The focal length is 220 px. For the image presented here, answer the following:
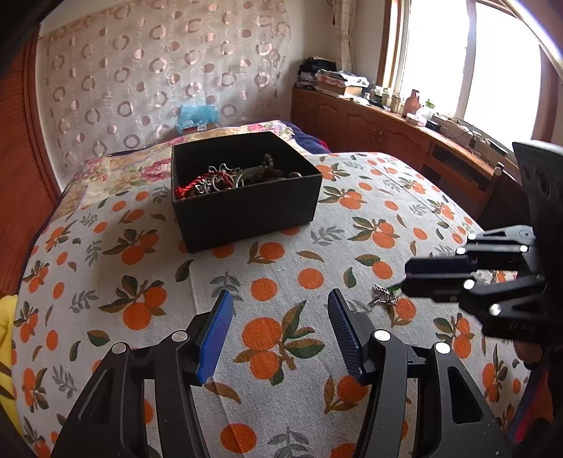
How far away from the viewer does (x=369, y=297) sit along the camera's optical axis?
16.4 cm

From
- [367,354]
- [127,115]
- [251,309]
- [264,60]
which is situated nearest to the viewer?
[367,354]

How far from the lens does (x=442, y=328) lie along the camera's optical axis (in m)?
0.14

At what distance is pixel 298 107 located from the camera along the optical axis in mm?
1877

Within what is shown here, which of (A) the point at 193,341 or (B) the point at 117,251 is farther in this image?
(B) the point at 117,251

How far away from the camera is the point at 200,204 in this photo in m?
0.15

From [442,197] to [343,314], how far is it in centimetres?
35.3

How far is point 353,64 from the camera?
1483 mm

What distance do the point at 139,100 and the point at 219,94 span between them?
0.73 meters

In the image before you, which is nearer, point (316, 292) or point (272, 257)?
point (316, 292)

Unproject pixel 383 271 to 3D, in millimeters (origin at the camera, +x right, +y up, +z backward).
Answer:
(95, -29, -184)

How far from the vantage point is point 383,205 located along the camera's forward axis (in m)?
0.26

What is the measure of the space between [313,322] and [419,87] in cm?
204.3

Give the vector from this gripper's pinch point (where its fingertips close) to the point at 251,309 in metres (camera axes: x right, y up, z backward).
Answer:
(-0.021, -0.016, -0.020)

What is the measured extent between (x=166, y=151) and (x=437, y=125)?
175.1 cm

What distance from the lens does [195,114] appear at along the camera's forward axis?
156.9 cm

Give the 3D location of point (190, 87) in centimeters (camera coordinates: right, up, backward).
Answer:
(-78.9, 132.6, -142.5)

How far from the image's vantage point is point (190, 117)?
1.56 metres

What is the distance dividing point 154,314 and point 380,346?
15.1 cm

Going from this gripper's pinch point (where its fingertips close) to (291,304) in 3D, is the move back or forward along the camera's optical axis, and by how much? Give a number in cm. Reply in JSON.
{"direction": "forward", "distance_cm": 2.6}

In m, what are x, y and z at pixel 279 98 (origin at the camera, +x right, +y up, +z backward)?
(-0.017, 1.403, -1.828)

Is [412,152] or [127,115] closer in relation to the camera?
[412,152]

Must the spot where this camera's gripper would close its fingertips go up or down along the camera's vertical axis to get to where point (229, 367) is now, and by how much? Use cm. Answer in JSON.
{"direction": "down", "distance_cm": 4.7}

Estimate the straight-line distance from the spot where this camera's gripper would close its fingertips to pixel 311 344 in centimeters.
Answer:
4.2

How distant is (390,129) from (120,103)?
82.26 inches

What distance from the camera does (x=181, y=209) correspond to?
14.6 cm

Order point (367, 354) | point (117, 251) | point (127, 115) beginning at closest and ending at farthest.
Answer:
point (367, 354), point (117, 251), point (127, 115)
